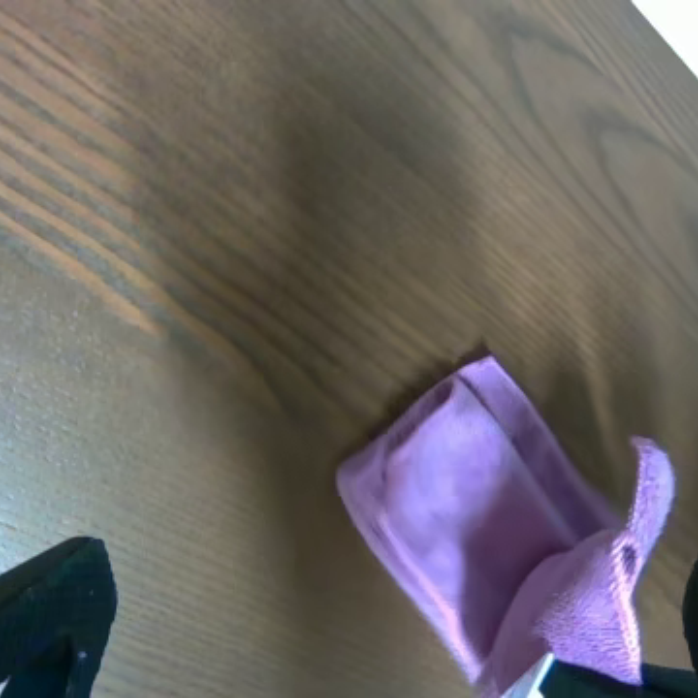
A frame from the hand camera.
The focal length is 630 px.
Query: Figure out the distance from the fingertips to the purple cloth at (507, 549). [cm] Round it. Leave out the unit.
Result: 25
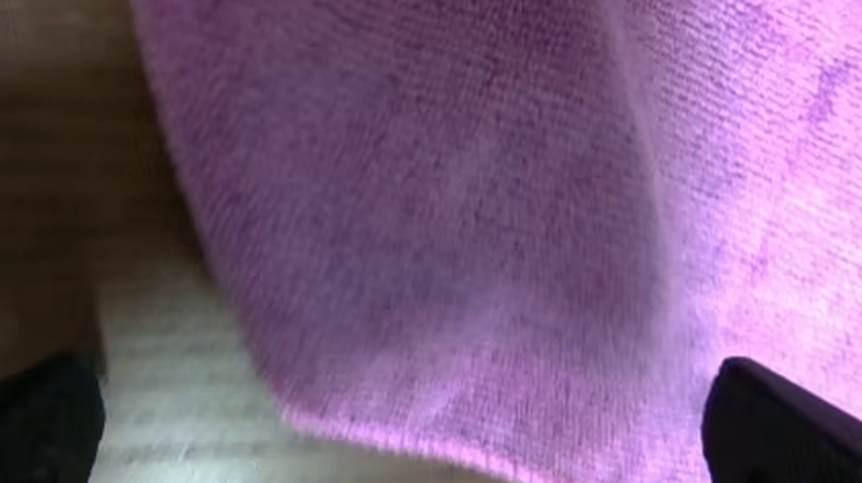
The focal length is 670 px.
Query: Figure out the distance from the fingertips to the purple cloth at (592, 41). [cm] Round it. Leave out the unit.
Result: 7
